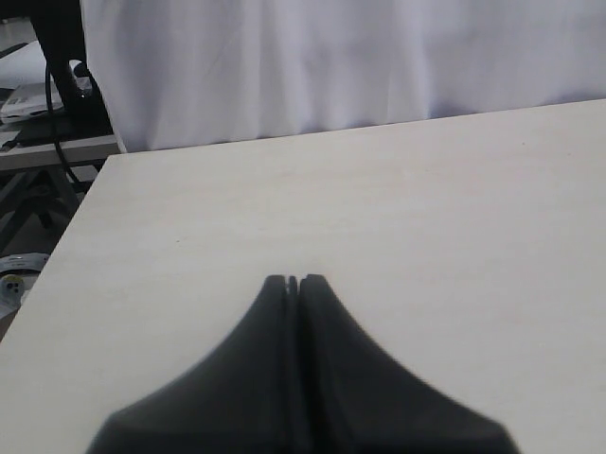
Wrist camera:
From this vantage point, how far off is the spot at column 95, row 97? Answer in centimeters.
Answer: About 95.2 cm.
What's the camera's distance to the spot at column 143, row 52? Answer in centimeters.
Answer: I'd estimate 62.7 cm.
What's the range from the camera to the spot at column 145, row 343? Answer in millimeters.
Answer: Close to 379 mm.
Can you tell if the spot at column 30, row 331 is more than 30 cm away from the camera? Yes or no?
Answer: yes
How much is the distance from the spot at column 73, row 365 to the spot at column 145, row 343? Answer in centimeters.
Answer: It's about 5.5 cm.
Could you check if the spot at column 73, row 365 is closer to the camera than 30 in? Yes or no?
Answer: yes
